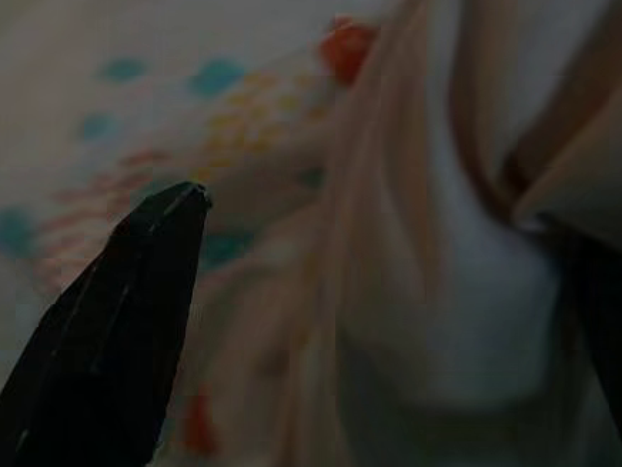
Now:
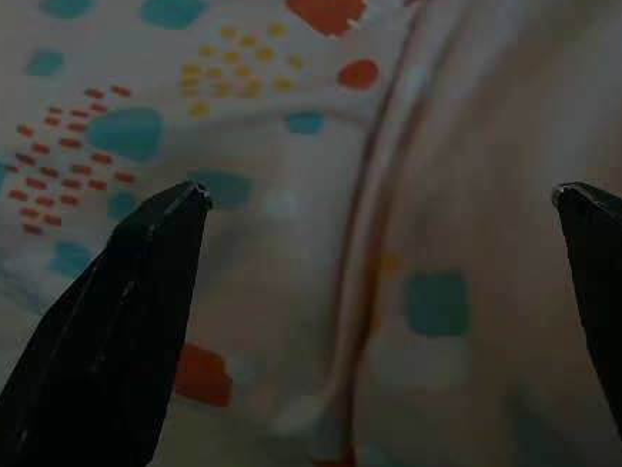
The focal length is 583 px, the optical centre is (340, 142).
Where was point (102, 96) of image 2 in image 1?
moved
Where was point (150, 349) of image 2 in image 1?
on the gripper
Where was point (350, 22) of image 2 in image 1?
moved
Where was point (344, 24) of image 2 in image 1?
moved
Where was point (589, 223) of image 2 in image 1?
on the gripper
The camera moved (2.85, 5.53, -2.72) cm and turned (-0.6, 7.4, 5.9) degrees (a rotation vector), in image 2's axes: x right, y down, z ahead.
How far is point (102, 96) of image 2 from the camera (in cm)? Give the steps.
Match in image 1: it moved, so can't triangulate
Estimated depth ≈ 22.0 cm
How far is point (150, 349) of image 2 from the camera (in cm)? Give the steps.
Match in image 1: it moves with the camera, so can't triangulate
Estimated depth ≈ 8.2 cm
